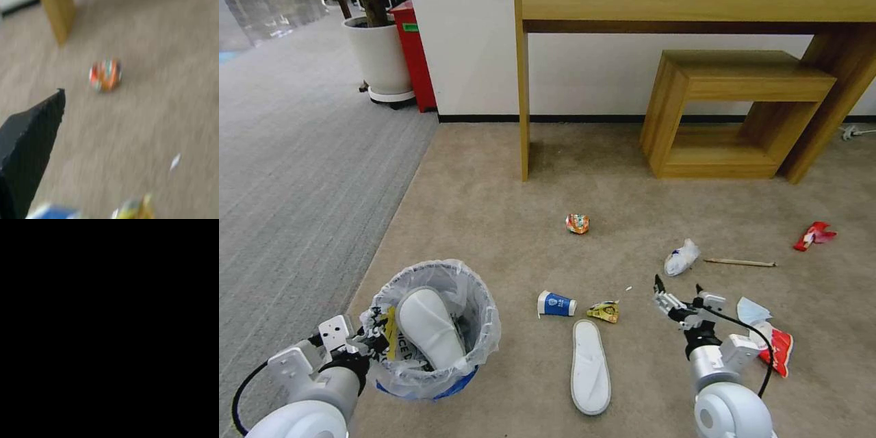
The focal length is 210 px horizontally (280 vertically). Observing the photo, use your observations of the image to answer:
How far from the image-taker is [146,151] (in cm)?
48.3

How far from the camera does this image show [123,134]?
0.54 metres

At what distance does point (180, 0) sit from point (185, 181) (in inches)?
26.69

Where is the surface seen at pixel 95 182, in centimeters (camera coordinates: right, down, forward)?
(-2.9, 12.1, 48.2)

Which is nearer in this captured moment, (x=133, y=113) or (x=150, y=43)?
(x=133, y=113)

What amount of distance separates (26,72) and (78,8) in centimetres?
45.1

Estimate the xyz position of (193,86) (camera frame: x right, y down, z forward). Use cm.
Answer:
(22.7, -4.6, 55.1)

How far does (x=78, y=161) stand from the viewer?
1.756 ft

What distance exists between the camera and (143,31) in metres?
0.82

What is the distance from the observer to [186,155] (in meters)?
0.44

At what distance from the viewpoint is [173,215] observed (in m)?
0.38

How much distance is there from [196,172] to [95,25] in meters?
0.74

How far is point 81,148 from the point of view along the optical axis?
56.1cm

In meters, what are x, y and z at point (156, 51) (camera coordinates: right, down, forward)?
(0.162, -0.149, 0.707)

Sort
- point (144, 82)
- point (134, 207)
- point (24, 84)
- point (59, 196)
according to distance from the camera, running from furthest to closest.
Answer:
point (24, 84) > point (144, 82) > point (59, 196) > point (134, 207)

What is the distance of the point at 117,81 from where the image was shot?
0.65m

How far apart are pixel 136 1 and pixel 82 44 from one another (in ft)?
1.06

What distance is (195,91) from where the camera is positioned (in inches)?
21.24

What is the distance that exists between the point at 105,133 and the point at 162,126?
0.483 feet

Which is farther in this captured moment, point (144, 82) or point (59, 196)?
point (144, 82)

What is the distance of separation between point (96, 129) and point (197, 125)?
0.26 m

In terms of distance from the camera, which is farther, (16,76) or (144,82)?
(16,76)

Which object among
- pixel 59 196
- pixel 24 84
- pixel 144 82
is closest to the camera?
pixel 59 196
